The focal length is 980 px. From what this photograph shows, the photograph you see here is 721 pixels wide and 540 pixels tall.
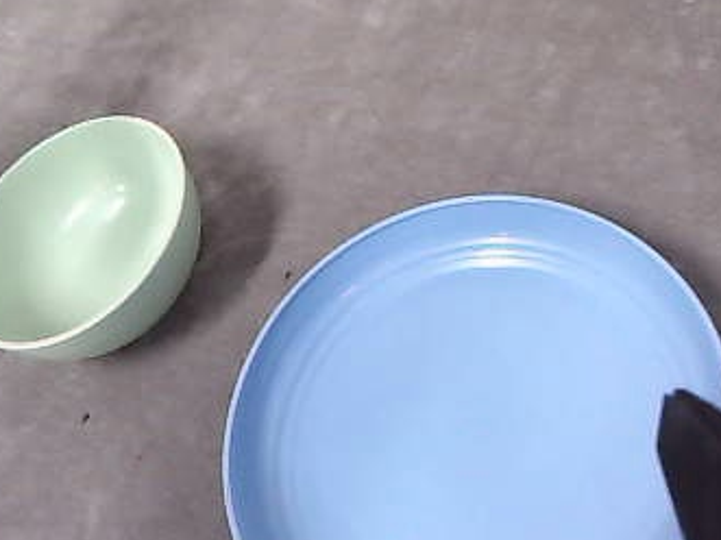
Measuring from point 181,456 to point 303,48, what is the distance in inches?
9.78

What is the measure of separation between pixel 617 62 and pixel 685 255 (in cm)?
11.3

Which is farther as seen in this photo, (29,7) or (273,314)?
(29,7)

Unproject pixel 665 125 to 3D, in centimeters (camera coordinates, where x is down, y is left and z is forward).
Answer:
(-6.6, -13.7, 44.8)

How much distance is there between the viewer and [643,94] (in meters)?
0.461

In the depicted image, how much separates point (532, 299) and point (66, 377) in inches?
9.57

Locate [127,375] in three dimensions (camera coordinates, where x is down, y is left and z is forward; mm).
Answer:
(53, 117, 491)

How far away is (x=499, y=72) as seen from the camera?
50.0cm

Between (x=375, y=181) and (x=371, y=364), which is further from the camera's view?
(x=375, y=181)

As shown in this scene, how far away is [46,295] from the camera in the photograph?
1.758 feet

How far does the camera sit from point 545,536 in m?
0.375

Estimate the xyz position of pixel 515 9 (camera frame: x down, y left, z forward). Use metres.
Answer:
(-0.139, -0.082, 0.519)

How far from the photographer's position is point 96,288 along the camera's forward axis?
526 millimetres

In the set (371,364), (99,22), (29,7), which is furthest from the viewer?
(29,7)

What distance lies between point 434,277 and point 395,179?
0.229 ft

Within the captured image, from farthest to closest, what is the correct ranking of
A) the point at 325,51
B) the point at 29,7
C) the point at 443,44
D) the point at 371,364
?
the point at 29,7, the point at 325,51, the point at 443,44, the point at 371,364

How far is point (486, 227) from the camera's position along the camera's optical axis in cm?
43.6

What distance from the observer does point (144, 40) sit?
2.074 feet

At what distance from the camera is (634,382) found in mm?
390

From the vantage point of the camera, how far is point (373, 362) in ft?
1.423

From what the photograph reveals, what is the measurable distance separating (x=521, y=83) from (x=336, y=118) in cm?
10.1

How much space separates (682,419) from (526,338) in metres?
0.299

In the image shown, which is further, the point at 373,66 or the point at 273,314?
the point at 373,66
